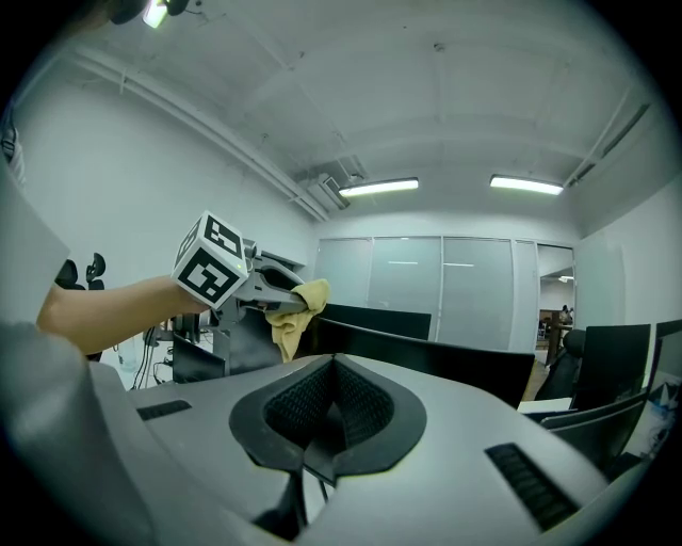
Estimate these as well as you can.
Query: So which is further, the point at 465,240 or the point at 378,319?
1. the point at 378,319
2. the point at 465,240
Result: 2.
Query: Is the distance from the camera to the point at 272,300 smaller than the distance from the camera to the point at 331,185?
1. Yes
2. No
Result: 1.
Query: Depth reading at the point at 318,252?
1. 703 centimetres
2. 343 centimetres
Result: 2.
